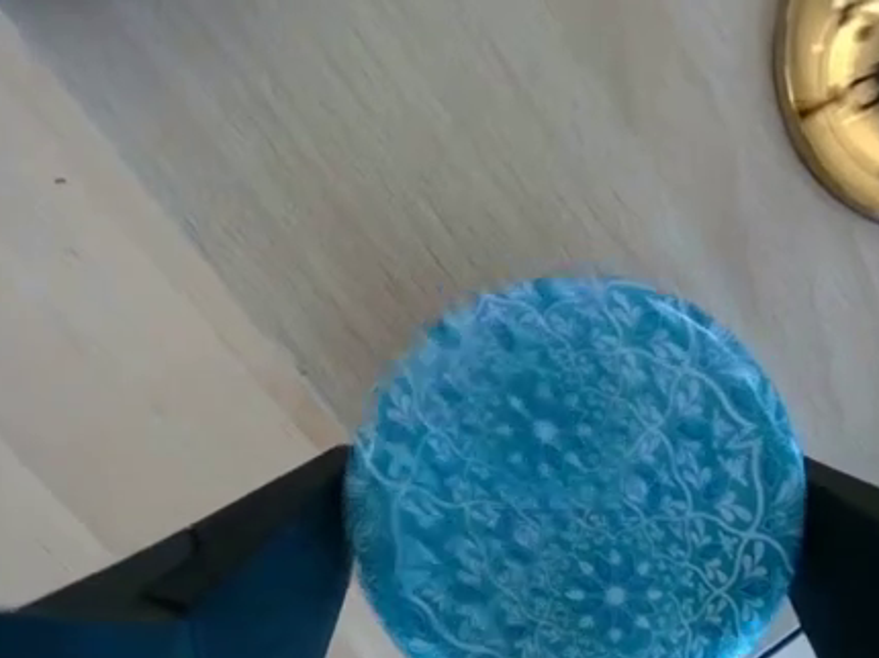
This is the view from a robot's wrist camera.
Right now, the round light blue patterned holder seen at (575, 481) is 2.5 cm from the gripper tips.
